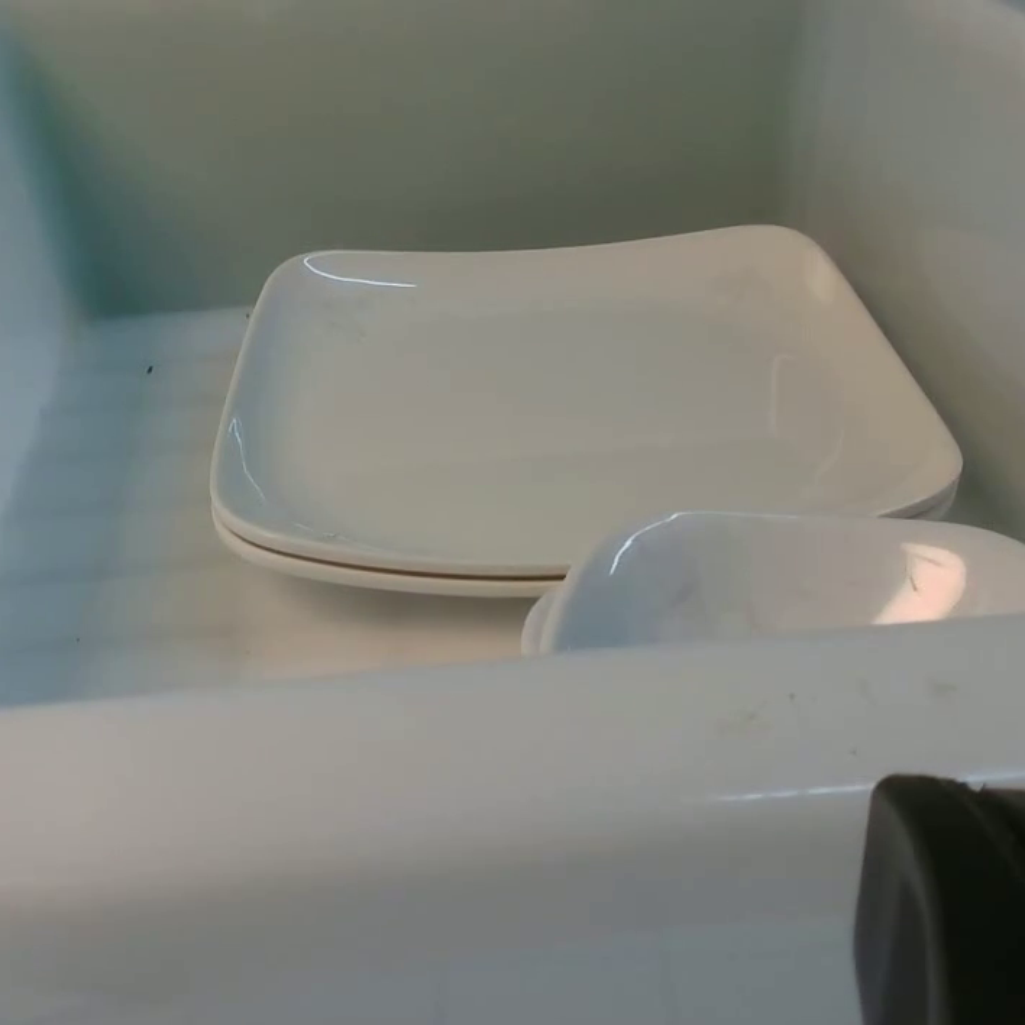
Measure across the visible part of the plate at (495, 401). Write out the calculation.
Physical size ≈ 23.8 cm
Edges: (220, 428), (917, 386)
Size in pixels = √((917 - 220)² + (428 - 386)²) = 698 px
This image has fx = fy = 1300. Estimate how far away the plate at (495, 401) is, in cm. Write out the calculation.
Distance from the camera = focal length × physical size / size in pixels = 1300 × 23.8 / 698 = 44.3 cm
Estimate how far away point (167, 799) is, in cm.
14.4
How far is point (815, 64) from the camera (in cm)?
55.9
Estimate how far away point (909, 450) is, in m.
0.41
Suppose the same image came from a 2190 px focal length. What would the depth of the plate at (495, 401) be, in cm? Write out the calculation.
Distance from the camera = focal length × physical size / size in pixels = 2190 × 23.8 / 698 = 74.7 cm
